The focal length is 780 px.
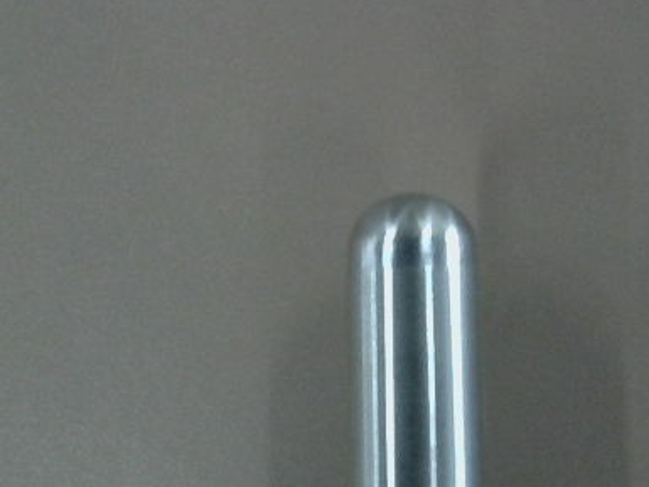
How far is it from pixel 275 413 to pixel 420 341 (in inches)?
1.83

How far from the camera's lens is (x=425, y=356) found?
6.34 inches

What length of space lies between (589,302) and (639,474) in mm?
40

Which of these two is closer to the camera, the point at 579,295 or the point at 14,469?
the point at 579,295

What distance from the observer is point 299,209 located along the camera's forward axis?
0.185 metres

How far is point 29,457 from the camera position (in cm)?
20.2

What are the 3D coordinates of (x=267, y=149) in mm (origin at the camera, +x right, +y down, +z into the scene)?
(-13, -22, 185)

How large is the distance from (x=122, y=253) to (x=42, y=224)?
0.022m

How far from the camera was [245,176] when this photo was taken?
18.6cm

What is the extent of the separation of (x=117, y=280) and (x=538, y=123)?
0.351ft

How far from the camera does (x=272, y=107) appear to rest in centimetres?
18.4

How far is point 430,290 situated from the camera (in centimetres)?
16.4

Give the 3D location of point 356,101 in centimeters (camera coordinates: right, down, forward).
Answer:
(0.7, -3.3, 18.0)

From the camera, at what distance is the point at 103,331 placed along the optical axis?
19.6 cm

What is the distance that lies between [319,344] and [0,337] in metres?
0.081

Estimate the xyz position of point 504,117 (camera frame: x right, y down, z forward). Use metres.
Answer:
(0.041, -0.028, 0.174)

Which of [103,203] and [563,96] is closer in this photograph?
[563,96]

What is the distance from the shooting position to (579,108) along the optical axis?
6.73 inches

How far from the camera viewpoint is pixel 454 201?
6.99 inches

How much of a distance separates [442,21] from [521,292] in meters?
0.064

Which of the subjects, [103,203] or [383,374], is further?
[103,203]
